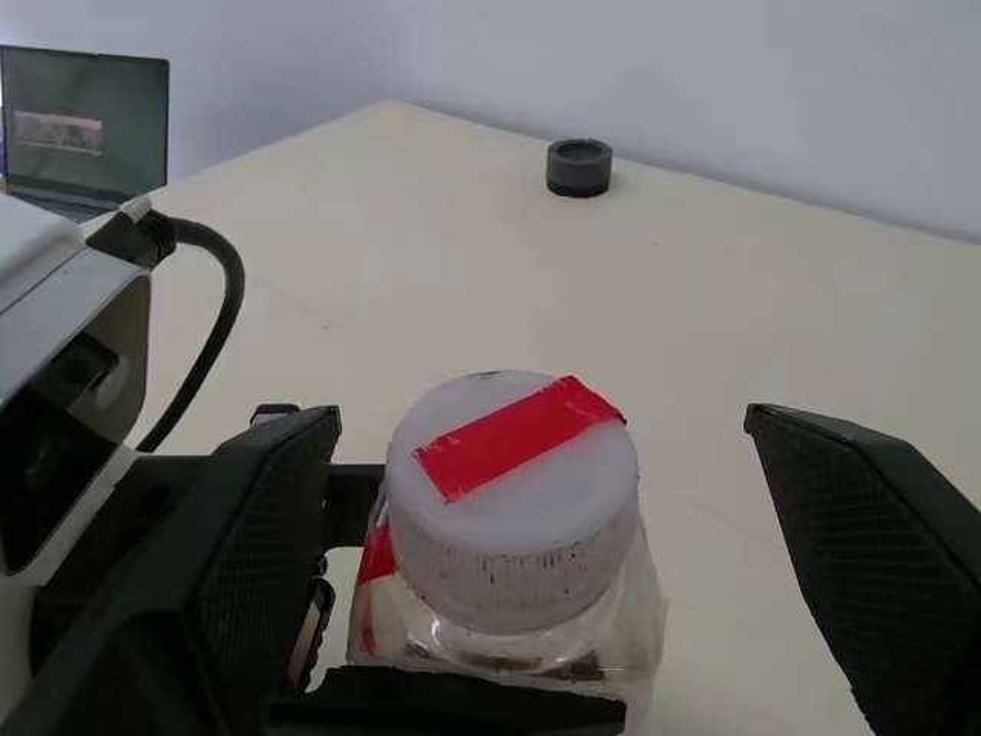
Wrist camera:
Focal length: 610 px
Q: With pixel x growing to the right, is the x of the small dark round cap @ (580,164) minus the x of the laptop negative or positive?
A: positive
Q: To carry something from the laptop over to the small dark round cap @ (580,164), which direction in the camera image does the arm travel, left or right?
A: right
Q: If the laptop and the small dark round cap @ (580,164) swapped places, would the laptop look smaller to the camera afterward?
A: no
Q: If a sonar at the camera pinged, whose echo would come back first, the laptop or the small dark round cap @ (580,164)?
A: the small dark round cap
